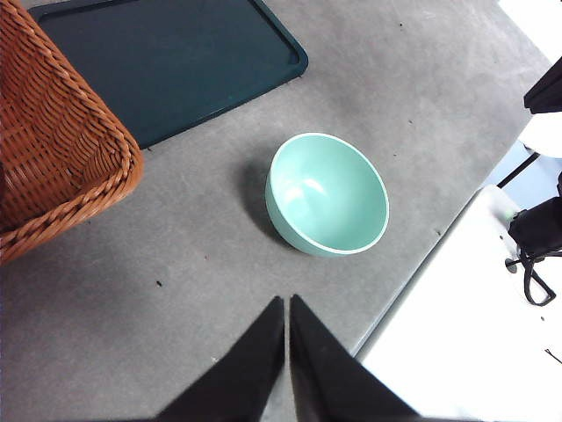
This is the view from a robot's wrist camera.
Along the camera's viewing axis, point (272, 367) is 9.2cm out.
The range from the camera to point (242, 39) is 46.5cm.
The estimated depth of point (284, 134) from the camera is 43.8cm.
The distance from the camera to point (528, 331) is 46.9cm.
